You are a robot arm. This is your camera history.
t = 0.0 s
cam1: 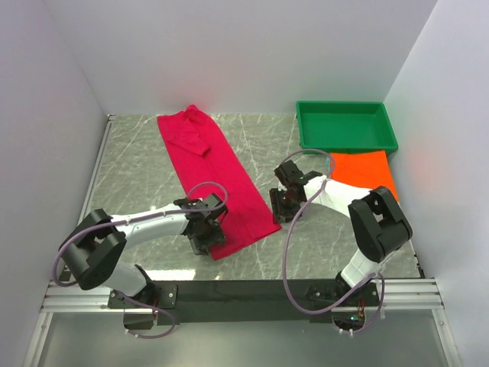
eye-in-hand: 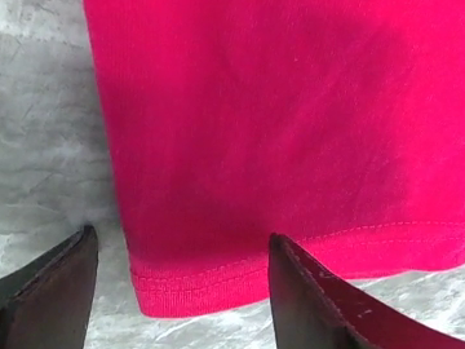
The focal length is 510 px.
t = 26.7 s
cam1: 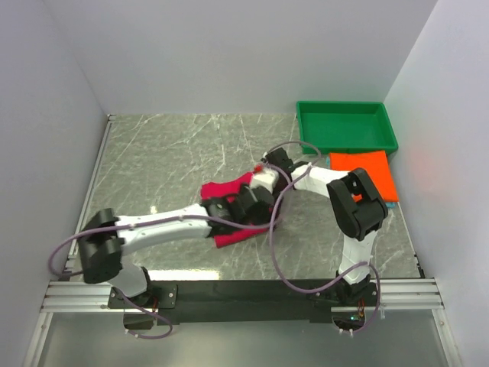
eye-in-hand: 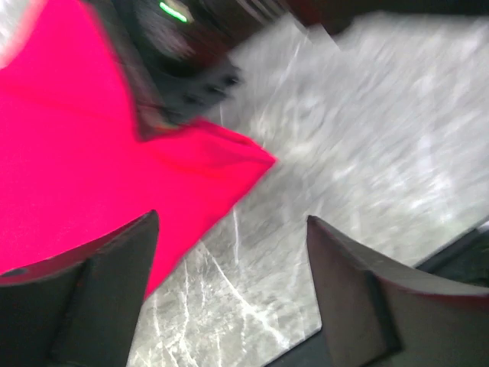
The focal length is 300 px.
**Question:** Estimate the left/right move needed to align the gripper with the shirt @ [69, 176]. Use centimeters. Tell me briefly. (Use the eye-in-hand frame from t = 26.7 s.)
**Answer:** About 14 centimetres left, I think.

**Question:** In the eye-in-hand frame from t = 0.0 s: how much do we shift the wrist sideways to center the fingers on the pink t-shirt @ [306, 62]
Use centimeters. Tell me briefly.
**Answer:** About 3 centimetres right, I think.

